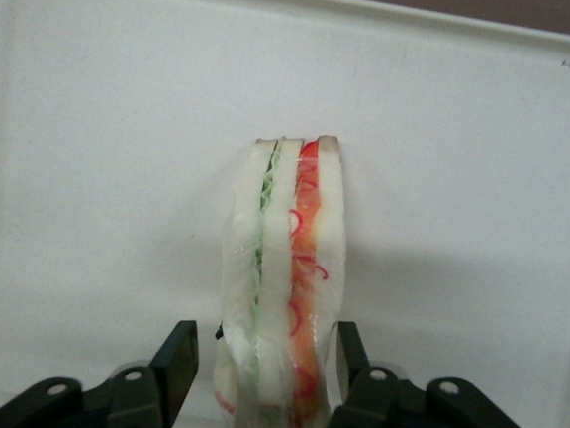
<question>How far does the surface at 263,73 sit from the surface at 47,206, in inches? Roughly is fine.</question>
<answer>I get 6 inches.</answer>
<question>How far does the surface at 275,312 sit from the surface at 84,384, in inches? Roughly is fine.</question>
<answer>I get 6 inches.</answer>
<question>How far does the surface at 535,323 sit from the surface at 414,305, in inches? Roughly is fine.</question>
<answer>I get 3 inches.</answer>
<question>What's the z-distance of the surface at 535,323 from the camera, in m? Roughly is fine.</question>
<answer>It's 0.22 metres away.</answer>
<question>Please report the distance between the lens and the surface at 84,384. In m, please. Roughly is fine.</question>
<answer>0.23 metres.</answer>
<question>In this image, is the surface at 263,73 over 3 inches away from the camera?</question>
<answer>yes</answer>
